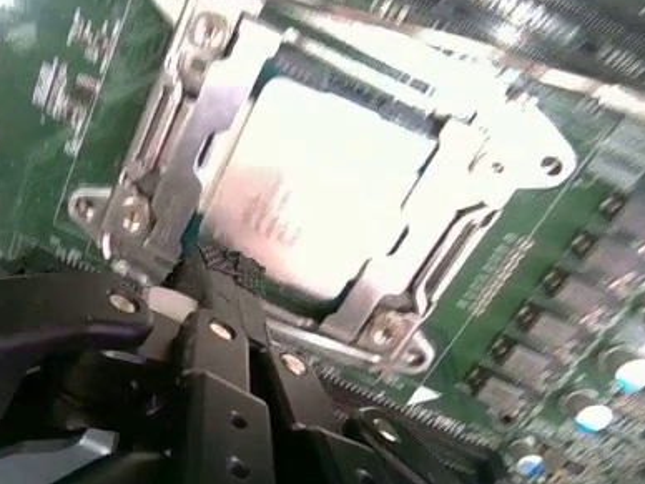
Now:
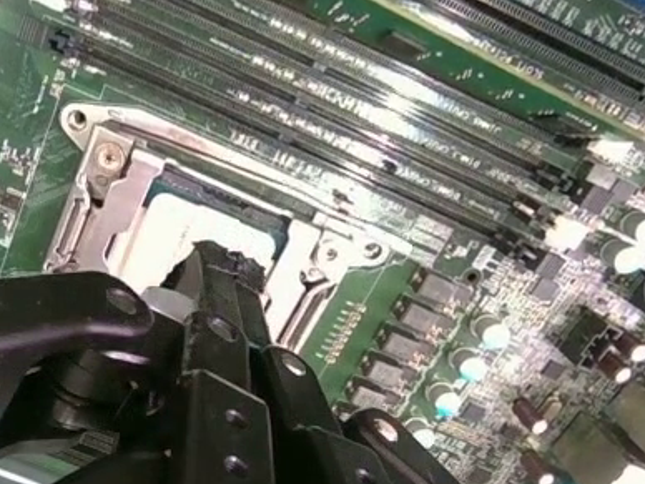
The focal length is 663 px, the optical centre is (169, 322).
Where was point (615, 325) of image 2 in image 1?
out of view
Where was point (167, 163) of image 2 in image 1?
[284, 41]
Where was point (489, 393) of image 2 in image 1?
out of view
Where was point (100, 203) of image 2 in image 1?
[194, 94]
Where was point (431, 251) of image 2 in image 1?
[633, 169]
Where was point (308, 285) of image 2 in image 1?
[459, 211]
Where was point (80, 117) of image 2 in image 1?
out of view
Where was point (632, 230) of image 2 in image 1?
out of view
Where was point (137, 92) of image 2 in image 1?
out of view
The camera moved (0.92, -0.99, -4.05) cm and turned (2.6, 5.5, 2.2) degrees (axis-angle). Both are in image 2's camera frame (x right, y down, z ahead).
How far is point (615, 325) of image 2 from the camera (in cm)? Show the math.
Same point in image 1: out of view, so can't triangulate
Depth ~ 19.6 cm
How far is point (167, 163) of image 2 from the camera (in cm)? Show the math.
Same point in image 1: (284, 41)
Lens distortion: small
Without the rotation = (284, 41) rotated by (-2.6, -5.5, -2.2) degrees = (208, 76)
Parallax in y = 76 - 163 = -87 px
Pixels from centre = 76 - 322 = -246 px
Depth = (focal length * move down - pixels from centre * move ahead) / parallax = (663 * (-0.99) - (-246) * (-4.05)) / (-87) = (-656.37 - 996.3) / (-87) = -1652.67 / (-87) = 19.0 cm
